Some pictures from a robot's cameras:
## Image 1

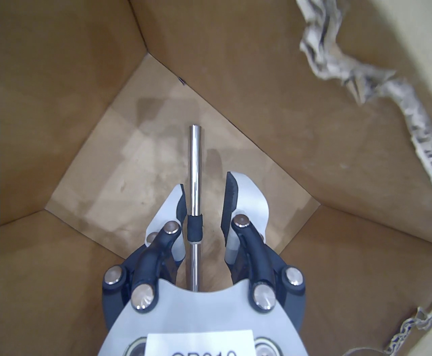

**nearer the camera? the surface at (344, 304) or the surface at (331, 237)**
The surface at (344, 304)

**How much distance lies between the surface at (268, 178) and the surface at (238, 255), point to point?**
17.7 centimetres

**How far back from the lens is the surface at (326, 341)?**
13.8 centimetres

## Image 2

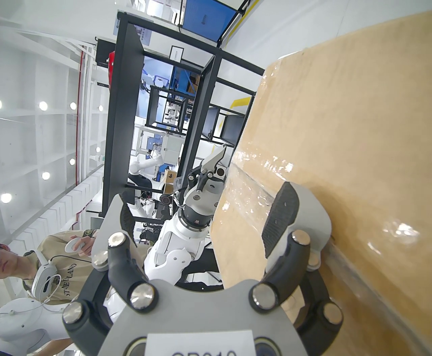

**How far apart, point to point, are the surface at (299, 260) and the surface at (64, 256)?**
102.7 centimetres

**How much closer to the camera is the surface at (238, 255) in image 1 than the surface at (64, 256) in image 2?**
64.7 centimetres

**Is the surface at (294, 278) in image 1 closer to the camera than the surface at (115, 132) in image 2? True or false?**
True

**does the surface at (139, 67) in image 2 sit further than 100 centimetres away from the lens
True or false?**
False

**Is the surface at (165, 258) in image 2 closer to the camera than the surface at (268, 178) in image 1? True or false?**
False

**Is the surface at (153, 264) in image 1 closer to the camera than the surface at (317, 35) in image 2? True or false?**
True

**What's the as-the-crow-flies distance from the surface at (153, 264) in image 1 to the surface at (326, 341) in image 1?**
18.4 centimetres

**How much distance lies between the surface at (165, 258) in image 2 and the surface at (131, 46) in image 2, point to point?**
75.4 centimetres

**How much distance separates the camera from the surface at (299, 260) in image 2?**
6.6 centimetres

